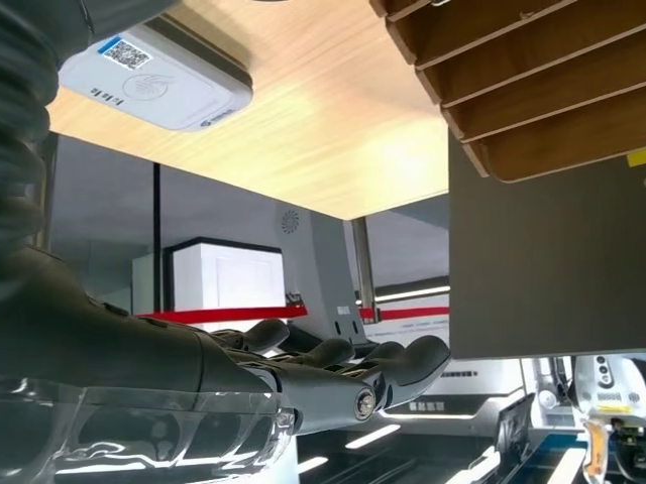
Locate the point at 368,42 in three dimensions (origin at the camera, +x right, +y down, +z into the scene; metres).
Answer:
(0.035, -0.153, 0.334)

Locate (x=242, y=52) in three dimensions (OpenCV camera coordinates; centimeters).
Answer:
(-6.3, -14.9, 34.5)

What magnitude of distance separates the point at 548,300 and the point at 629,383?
182.2 cm

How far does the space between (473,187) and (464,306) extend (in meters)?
0.113

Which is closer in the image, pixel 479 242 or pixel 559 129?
pixel 559 129

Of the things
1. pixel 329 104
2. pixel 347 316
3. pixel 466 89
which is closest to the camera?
pixel 466 89

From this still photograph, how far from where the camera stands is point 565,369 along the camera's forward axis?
6.552 feet

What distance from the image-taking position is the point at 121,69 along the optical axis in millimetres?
306

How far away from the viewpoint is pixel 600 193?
1.057 ft

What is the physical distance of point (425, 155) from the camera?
1.782ft

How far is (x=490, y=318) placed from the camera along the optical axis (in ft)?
1.089

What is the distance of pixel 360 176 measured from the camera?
0.602 metres

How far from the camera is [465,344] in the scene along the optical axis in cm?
33.4

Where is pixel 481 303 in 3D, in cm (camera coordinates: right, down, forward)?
(12.7, 4.9, 34.2)

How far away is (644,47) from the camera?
185mm

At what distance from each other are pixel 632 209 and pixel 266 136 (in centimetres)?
34.4

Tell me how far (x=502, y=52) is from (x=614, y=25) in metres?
0.045

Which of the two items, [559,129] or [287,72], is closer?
[559,129]

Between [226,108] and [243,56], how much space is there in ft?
0.143

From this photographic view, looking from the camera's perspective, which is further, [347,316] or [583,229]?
[347,316]

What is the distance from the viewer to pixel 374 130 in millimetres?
473

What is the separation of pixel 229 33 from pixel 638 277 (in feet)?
1.101

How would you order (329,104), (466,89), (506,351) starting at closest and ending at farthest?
(466,89), (506,351), (329,104)
